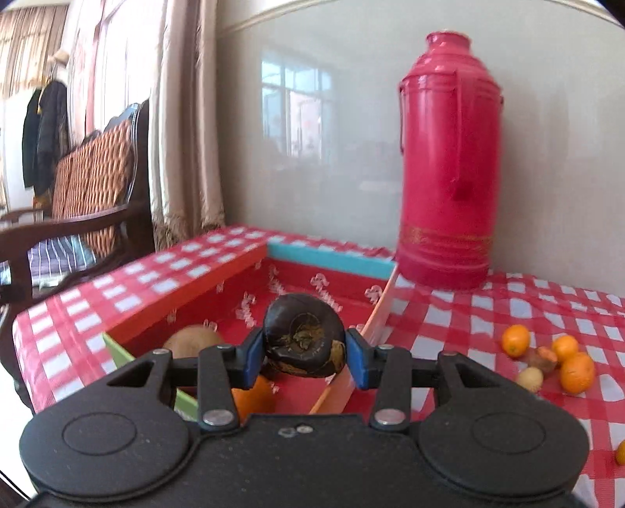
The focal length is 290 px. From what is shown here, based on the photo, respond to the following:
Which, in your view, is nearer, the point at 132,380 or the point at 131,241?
the point at 132,380

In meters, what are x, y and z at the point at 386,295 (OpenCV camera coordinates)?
(0.070, 0.026, 0.245)

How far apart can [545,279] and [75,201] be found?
5.473 feet

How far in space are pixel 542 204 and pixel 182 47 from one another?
0.817 meters

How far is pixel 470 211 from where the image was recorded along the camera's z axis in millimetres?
309

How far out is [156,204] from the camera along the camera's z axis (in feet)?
2.093

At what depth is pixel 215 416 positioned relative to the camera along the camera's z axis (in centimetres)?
5.6

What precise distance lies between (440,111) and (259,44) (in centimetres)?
49.6

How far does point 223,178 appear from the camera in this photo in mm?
704

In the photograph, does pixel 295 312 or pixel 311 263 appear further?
pixel 311 263

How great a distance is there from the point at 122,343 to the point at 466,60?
46.7 centimetres

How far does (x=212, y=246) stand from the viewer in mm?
523

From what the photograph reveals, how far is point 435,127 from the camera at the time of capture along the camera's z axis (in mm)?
289

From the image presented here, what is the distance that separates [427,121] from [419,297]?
21.6 centimetres

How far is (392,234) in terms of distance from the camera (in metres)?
0.517

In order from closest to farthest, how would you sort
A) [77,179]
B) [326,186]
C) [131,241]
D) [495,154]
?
[495,154] < [326,186] < [131,241] < [77,179]

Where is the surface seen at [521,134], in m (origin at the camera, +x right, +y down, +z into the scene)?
(0.348, -0.211, 0.335)

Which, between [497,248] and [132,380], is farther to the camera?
[497,248]

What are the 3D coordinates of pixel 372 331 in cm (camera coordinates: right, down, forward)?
(4.9, 4.8, 20.5)

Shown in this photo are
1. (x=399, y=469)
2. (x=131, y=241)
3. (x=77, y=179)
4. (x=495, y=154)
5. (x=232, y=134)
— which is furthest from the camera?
(x=77, y=179)

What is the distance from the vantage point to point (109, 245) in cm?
73.6

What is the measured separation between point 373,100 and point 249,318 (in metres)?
0.427

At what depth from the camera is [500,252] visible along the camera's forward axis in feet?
1.362
